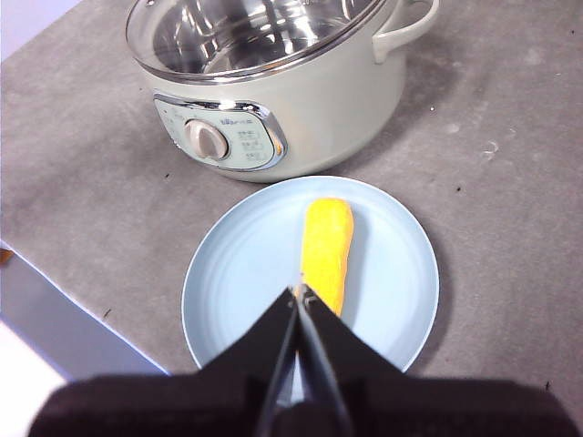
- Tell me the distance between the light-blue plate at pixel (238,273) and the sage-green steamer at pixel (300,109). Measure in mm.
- around 149mm
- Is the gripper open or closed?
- It looks closed.
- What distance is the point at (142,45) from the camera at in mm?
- around 364mm
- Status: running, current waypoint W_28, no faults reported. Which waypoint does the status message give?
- W_28
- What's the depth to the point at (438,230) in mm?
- around 344mm
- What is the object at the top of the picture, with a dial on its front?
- It is a pale electric cooking pot with a clear, glass-like upper part.
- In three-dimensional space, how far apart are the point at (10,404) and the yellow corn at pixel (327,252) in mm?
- around 304mm
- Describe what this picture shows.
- A dark gripper reaches over a light-blue plate holding a yellow, corn-like object, with a pale electric cooking pot behind it on a grey-brown surface.
